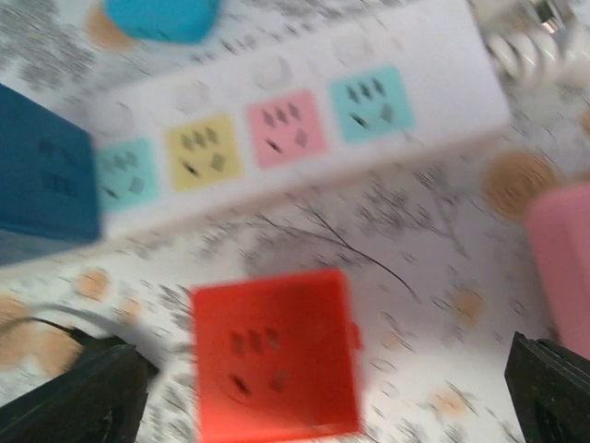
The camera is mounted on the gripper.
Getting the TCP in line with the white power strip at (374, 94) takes 0.018m to the right and 0.047m up.
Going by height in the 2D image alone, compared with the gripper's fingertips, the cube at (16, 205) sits higher.
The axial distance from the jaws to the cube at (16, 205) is 0.059m.
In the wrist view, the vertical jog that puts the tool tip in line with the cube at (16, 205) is 0.016m up.
